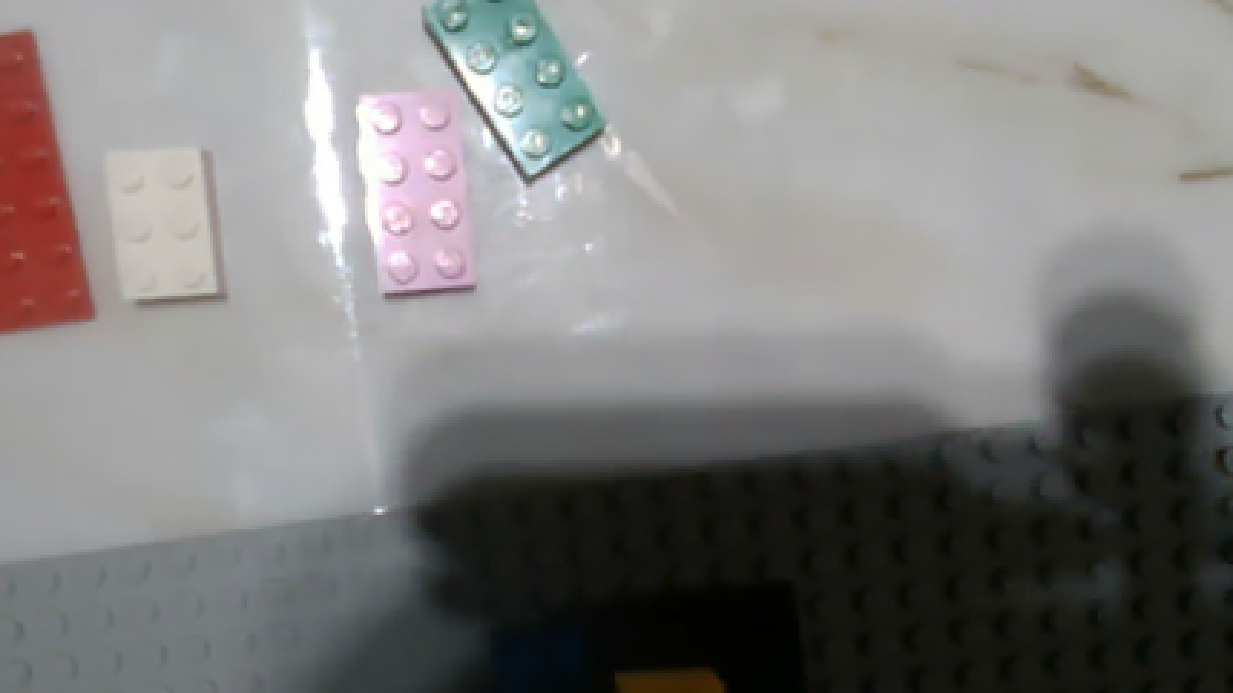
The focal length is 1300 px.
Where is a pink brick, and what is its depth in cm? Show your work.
Location: (415, 179)
Edges: (407, 92), (424, 292)
Apparent size = sqrt((424 - 407)^2 + (292 - 92)^2) = 201 px
Physical size ≈ 3.3 cm
Distance = focal length * physical size / apparent size = 1300 * 3.3 / 201 = 21.3 cm
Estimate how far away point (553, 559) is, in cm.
22.9
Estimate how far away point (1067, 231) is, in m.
0.222
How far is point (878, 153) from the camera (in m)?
0.221
